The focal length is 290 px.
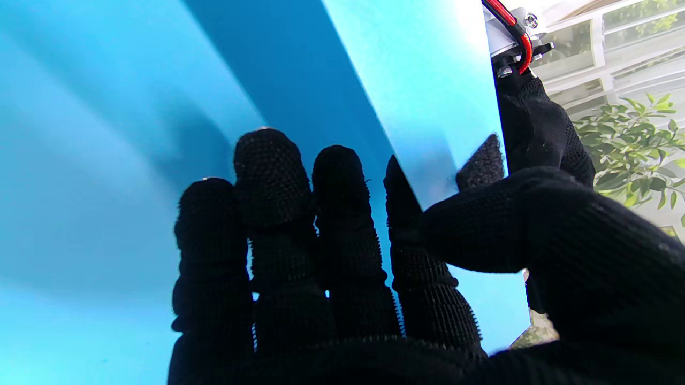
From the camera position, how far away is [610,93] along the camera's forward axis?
0.627 meters

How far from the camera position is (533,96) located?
204 mm

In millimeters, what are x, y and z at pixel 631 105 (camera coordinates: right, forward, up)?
(566, 577, 169)

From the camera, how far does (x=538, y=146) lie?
189 millimetres

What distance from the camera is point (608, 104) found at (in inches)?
24.07

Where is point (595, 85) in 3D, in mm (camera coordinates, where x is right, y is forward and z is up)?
(565, 665, 239)

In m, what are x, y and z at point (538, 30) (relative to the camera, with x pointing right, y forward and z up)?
(0.131, 0.202, 0.111)

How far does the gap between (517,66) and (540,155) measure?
2.76 inches

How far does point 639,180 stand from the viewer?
0.474 meters

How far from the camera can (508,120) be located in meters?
0.202

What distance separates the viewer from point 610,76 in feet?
2.146

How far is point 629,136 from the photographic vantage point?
53.6 centimetres

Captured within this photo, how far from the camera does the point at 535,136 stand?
189 mm
